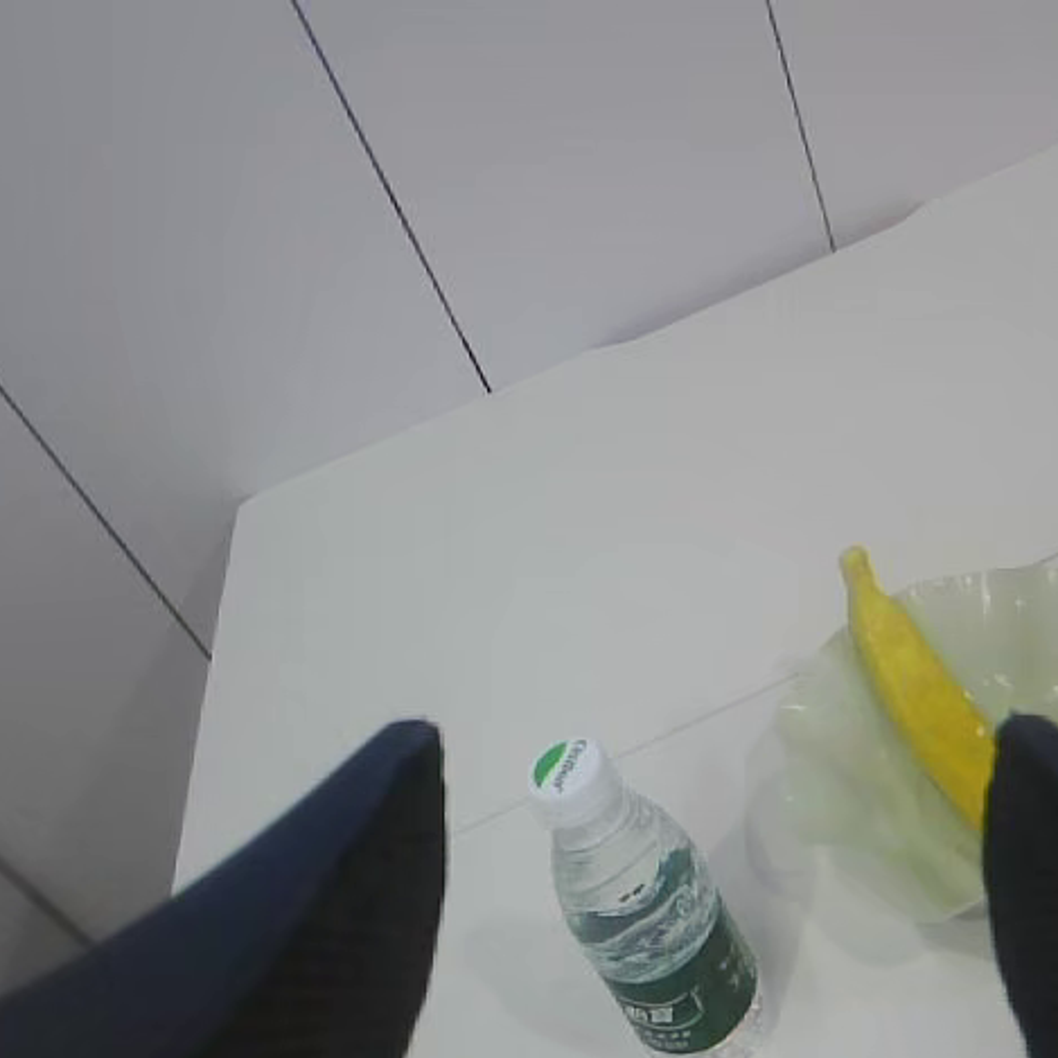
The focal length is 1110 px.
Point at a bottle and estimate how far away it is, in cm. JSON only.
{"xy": [641, 907], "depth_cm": 42.6}
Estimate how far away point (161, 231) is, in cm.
98.7
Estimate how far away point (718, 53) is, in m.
1.04
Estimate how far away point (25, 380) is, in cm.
102.0
